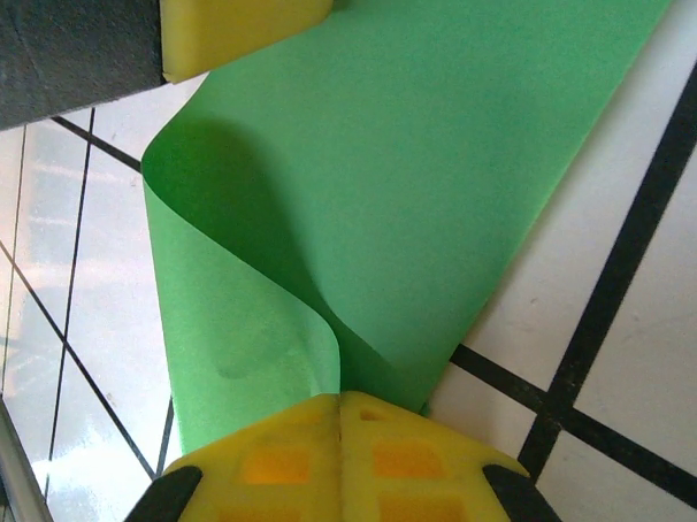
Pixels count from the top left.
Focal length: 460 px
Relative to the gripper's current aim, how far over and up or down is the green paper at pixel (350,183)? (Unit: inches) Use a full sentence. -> To point right at the green paper at pixel (350,183), I need to shift 0.1 in to the right and 1.7 in up.
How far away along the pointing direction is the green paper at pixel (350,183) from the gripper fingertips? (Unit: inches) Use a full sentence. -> Projected onto the approach axis, the distance from the fingertips to the green paper at pixel (350,183) comes to 0.9 in.
